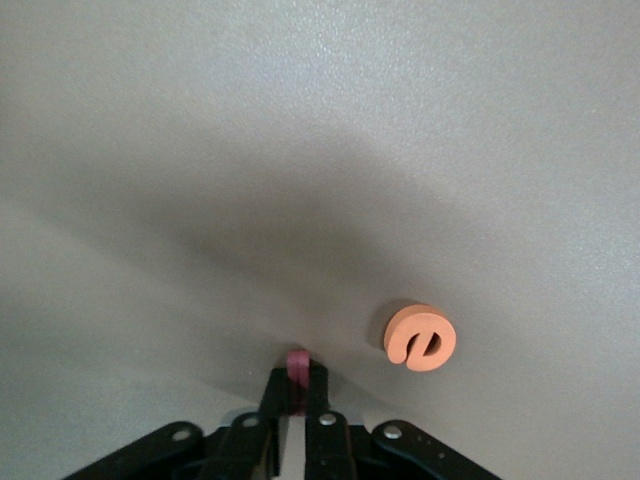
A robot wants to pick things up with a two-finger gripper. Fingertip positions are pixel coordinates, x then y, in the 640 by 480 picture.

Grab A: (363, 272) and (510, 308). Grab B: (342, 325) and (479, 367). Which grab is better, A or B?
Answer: B

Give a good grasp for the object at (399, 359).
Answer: [[360, 363], [473, 305]]

